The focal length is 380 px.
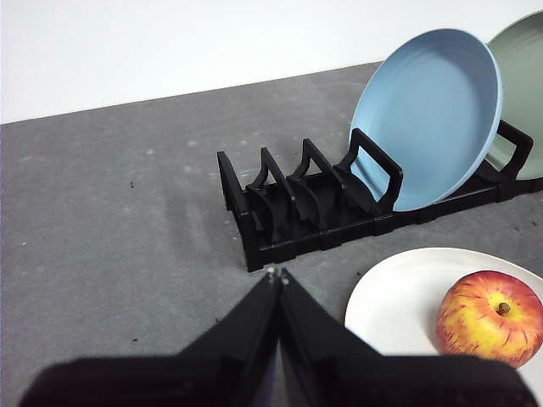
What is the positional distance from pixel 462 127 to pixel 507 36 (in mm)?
201

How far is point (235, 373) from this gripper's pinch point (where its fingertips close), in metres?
0.068

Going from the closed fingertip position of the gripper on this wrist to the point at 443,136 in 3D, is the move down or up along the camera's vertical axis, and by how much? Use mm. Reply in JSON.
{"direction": "up", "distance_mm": 97}

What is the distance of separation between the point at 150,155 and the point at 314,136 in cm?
25.4

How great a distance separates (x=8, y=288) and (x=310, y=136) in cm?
43.8

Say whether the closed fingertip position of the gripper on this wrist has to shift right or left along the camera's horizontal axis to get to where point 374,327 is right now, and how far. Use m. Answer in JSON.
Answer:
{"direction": "right", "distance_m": 0.084}

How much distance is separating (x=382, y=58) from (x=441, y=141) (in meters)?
0.505

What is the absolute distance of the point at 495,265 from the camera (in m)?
0.369

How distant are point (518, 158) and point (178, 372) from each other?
487 millimetres

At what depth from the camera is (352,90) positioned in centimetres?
73.2

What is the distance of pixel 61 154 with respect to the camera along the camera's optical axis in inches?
23.43

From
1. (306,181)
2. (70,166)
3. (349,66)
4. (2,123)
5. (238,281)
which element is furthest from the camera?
(349,66)

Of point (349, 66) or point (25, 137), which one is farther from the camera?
point (349, 66)

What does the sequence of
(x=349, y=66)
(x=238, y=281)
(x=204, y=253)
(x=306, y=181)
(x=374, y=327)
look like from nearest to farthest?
(x=374, y=327)
(x=238, y=281)
(x=204, y=253)
(x=306, y=181)
(x=349, y=66)

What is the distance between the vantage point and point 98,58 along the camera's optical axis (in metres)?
0.678

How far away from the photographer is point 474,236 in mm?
422

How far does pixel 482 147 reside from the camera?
0.345 meters

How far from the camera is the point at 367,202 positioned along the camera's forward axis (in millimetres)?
442

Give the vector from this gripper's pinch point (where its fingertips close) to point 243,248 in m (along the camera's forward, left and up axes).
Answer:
(0.259, 0.035, -0.018)

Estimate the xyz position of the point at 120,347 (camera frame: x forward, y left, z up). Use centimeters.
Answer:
(33.8, 13.7, -12.5)

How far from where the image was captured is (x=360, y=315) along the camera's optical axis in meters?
0.333

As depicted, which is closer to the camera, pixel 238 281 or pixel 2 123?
pixel 238 281

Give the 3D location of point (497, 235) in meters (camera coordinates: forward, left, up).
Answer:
(0.422, -0.239, -0.034)

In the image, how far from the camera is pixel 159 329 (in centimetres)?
35.0

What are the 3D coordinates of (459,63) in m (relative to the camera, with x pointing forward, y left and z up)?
(0.401, -0.188, 0.146)

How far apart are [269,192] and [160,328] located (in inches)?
7.66

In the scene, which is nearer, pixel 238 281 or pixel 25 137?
pixel 238 281
